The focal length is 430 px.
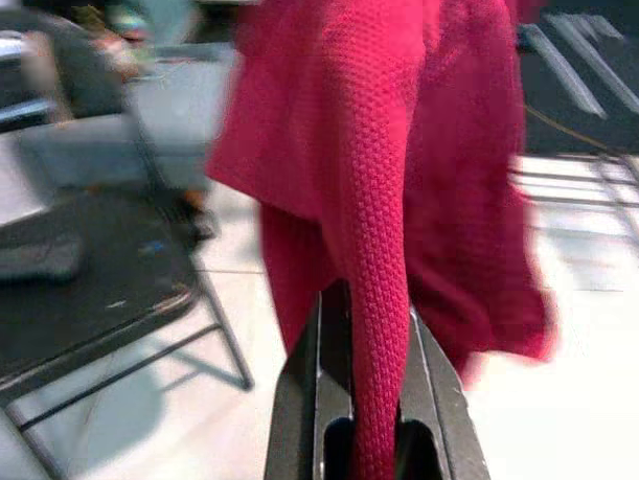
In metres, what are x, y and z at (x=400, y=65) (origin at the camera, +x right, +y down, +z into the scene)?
(0.014, -0.030, 0.073)

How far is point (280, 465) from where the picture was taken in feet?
0.194

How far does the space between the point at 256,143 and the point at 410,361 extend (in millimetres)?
78

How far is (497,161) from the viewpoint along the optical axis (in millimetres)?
116

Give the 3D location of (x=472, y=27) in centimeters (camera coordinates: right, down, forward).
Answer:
(3.8, -5.3, 10.3)

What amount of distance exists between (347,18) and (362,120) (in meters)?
0.022

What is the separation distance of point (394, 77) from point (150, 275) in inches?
28.84

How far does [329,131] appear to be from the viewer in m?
0.076

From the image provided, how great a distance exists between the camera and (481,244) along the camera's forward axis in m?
0.118

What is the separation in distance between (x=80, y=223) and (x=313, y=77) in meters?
0.872

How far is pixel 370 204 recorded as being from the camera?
0.067m

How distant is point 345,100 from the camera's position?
7.1cm

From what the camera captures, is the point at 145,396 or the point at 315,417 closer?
the point at 315,417

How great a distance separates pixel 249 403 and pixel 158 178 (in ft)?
1.686

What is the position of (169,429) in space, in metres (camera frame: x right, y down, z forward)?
(-0.311, 0.393, 0.873)

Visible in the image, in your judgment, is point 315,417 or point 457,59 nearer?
point 315,417

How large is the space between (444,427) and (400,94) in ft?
0.177

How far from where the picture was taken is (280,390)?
7.0cm

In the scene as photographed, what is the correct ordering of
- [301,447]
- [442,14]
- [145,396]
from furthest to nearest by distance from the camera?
[145,396], [442,14], [301,447]

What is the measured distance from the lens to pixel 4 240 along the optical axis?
2.561 feet

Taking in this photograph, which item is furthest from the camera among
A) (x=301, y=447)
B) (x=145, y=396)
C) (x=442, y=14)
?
(x=145, y=396)

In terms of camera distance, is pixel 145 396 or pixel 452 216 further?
pixel 145 396

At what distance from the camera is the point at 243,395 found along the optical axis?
0.930m
